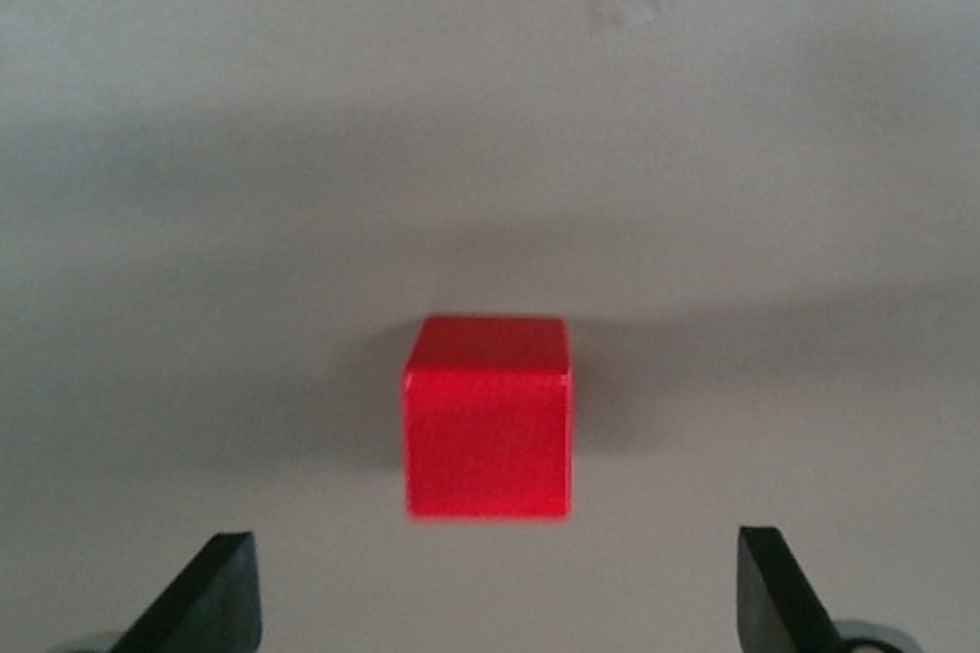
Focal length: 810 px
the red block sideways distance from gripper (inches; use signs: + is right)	-0.3
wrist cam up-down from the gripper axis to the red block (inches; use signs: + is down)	-0.6
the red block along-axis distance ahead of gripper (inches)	2.9
